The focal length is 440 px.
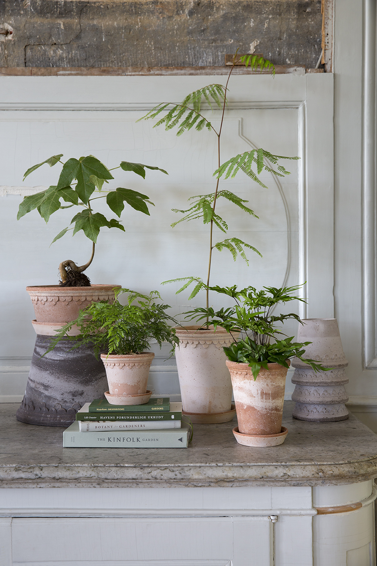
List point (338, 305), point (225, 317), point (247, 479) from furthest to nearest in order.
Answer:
point (338, 305) → point (225, 317) → point (247, 479)

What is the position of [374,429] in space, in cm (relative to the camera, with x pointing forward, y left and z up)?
(144, -61, -48)

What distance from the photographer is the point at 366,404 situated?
4.70ft

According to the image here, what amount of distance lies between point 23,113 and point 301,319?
1.14 metres

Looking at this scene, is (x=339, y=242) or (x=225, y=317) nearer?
(x=225, y=317)

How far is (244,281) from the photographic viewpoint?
147 centimetres

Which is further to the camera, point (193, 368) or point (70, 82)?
point (70, 82)

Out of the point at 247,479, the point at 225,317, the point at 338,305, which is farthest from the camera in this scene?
the point at 338,305

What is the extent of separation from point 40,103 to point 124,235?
1.70 ft

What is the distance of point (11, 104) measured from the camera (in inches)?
57.6

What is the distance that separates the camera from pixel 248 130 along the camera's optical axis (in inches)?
57.9

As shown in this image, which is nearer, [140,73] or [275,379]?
[275,379]

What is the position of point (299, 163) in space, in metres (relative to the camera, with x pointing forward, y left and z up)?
(1.47, -0.37, 0.40)

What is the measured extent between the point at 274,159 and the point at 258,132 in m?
0.24

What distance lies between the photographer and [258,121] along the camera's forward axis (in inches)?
57.9

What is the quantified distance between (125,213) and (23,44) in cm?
69

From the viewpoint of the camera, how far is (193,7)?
1503mm

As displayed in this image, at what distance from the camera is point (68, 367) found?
1.18m

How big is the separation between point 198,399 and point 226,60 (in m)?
1.11

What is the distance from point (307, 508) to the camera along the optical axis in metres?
0.87

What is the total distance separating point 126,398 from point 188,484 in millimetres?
274

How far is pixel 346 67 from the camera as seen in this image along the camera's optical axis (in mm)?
1442

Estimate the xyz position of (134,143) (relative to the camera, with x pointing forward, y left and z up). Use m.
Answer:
(1.47, 0.18, 0.47)
